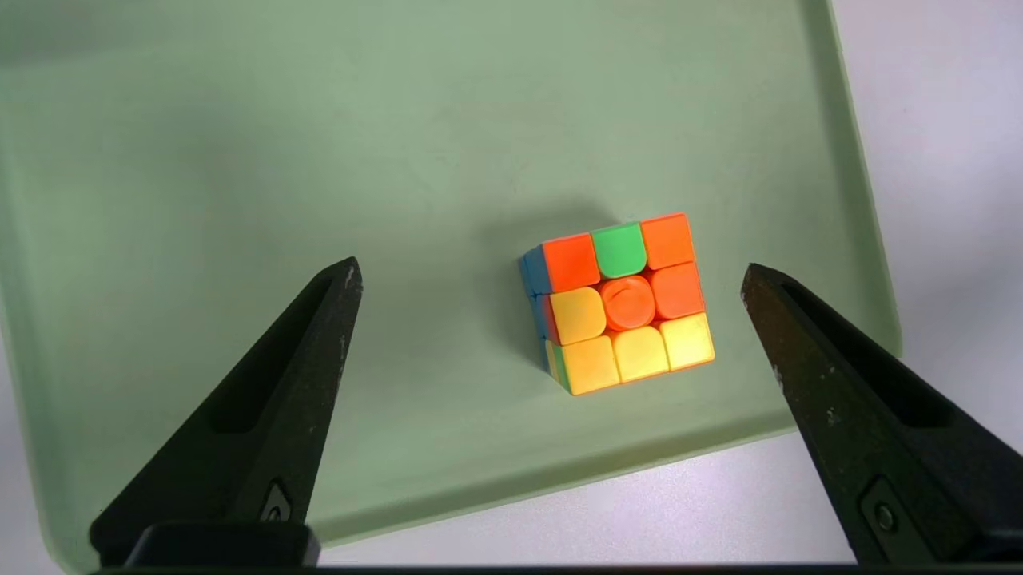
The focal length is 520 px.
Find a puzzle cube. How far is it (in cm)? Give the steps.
Position in the image: (626, 303)
Edges: (600, 230), (633, 380)
Size in pixels = √((633 − 600)² + (380 − 230)²) = 154 px
Actual size ≈ 5.4 cm
Distance from the camera = focal length × actual size / size in pixels = 520 × 5.4 / 154 = 18.2 cm
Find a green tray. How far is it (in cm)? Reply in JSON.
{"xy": [416, 144], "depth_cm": 23.2}
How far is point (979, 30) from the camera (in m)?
0.265
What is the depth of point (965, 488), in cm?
6.5
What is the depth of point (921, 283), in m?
0.258
